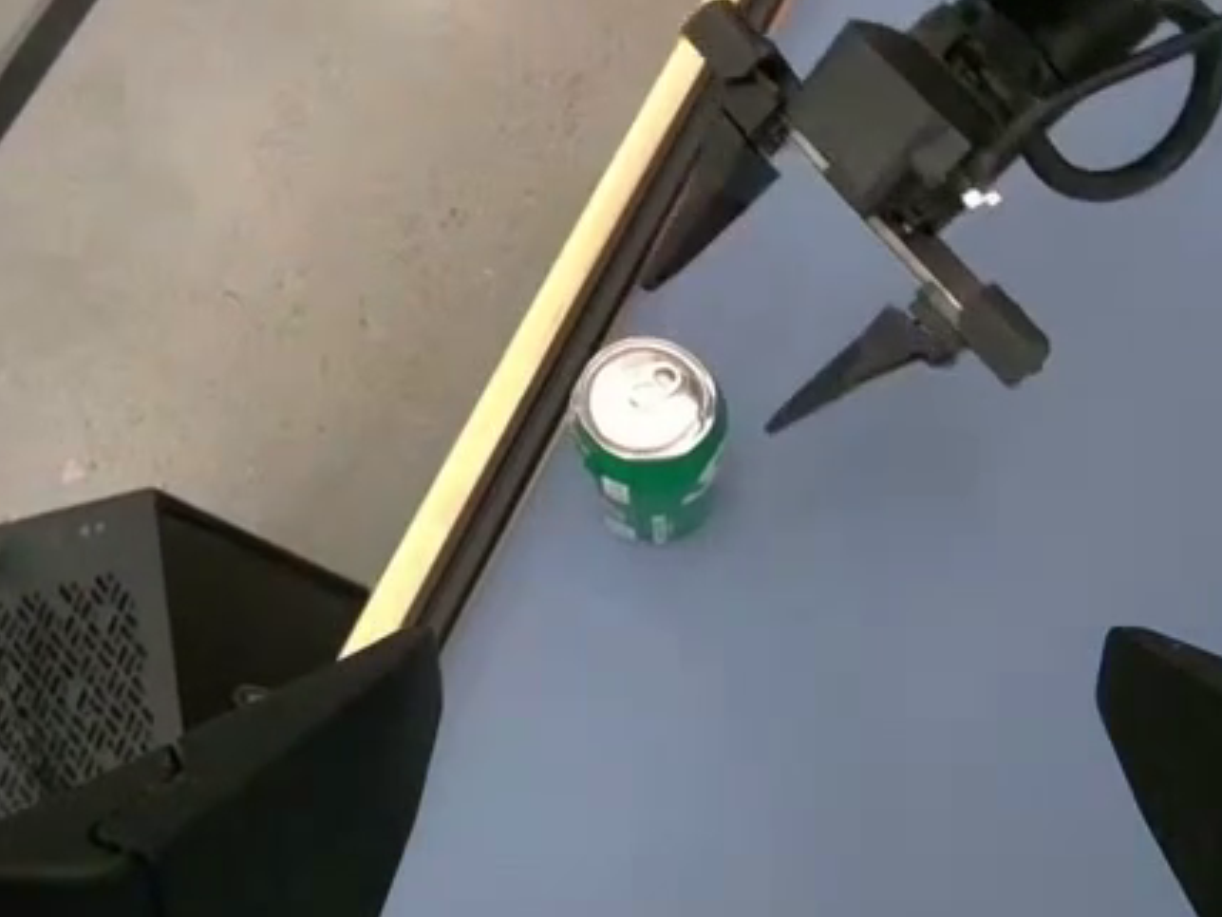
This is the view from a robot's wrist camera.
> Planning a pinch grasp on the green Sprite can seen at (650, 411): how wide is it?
61mm.
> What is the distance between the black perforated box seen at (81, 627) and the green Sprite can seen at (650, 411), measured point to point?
624mm.
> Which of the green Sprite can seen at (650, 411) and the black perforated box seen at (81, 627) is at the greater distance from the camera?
The black perforated box.
